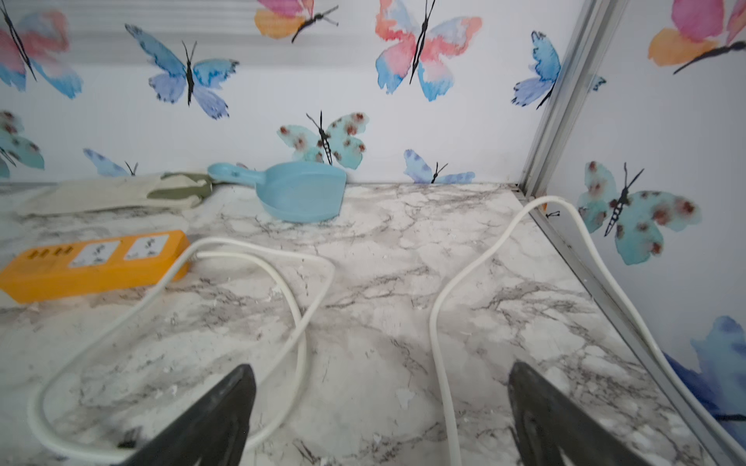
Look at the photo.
Estimate how far the orange power strip at pixel [125, 256] sits to the left or right of the gripper tips.

Left: 268 millimeters.

Is the gripper going to be short of the orange power strip at pixel [125, 256] even after moving 90 millimeters in the direction it points? (yes/no)

Yes.

